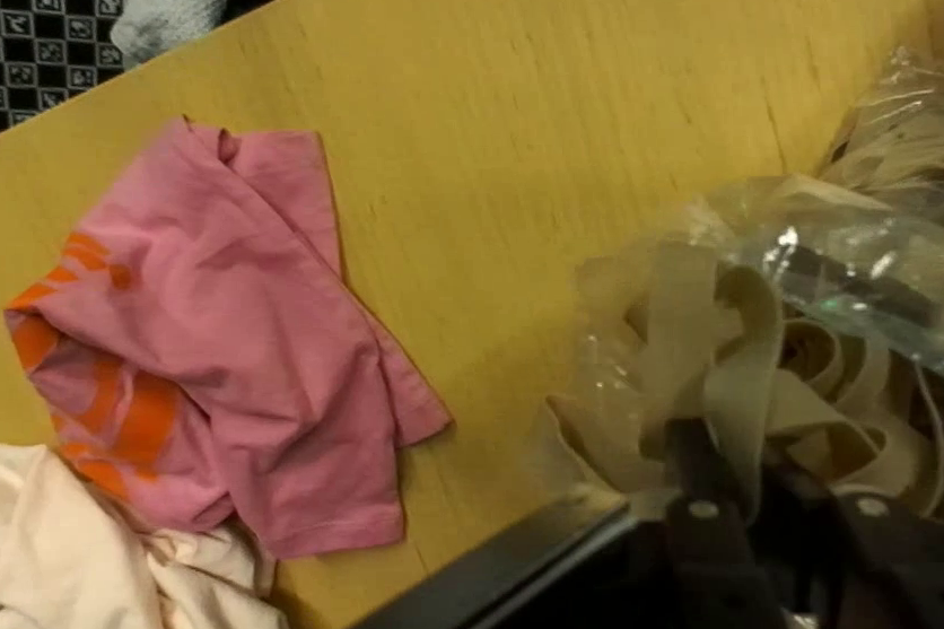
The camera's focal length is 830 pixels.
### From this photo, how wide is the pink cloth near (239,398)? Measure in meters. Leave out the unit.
0.16

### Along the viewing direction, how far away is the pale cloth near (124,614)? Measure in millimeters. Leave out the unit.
417

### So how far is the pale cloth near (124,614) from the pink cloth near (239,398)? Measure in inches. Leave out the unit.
5

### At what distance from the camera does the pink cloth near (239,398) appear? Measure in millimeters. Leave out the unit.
374

